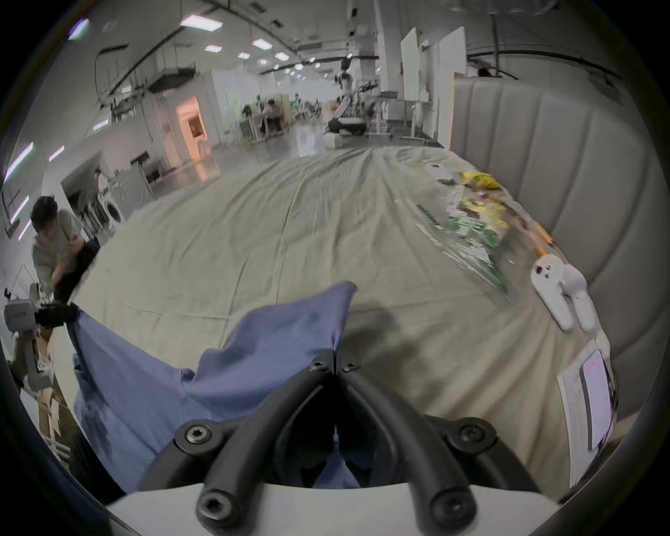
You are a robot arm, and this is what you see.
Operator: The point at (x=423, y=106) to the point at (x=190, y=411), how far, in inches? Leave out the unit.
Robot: 173
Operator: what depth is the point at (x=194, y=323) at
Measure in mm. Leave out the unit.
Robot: 251
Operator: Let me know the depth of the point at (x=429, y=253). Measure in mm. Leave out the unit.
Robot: 292
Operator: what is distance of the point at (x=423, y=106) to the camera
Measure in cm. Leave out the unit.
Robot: 261
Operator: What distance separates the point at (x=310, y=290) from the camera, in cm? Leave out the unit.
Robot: 27
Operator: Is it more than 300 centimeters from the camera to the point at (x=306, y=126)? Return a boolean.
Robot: True
